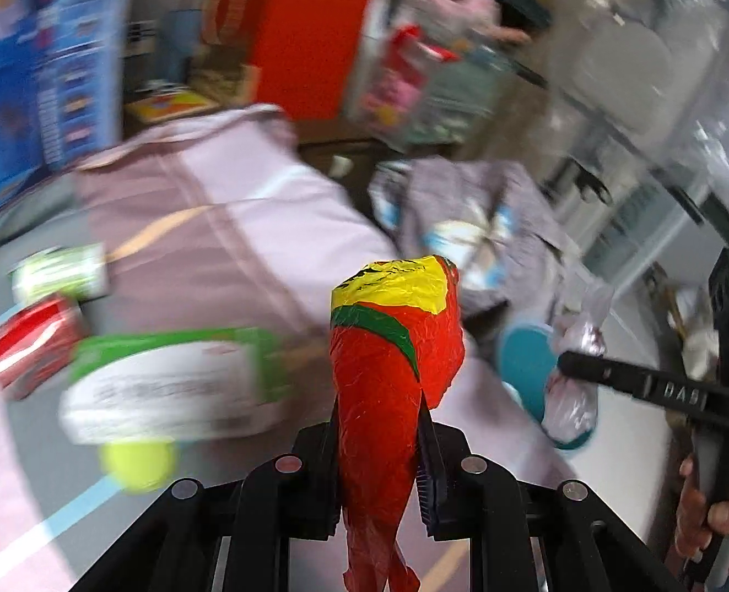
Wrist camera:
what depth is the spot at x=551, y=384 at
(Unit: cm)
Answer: Approximately 21 cm.
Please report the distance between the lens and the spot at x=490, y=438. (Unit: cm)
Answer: Approximately 27 cm.
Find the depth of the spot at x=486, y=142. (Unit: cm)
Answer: Approximately 106 cm.
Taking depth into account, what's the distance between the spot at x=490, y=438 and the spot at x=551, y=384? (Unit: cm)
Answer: Approximately 10 cm.
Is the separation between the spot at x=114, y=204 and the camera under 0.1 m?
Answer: No.
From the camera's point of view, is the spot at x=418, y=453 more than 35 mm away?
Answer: Yes.
